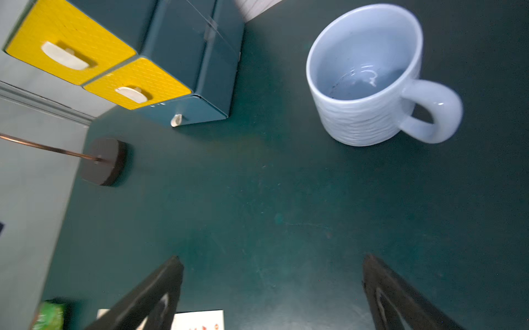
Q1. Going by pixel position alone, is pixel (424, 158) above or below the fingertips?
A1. above

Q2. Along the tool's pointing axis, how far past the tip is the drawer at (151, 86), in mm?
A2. 226 mm

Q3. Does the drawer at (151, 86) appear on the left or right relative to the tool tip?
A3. left

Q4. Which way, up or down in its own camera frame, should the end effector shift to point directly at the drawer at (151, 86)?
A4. up

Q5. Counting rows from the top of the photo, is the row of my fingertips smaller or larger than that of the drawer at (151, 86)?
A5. larger

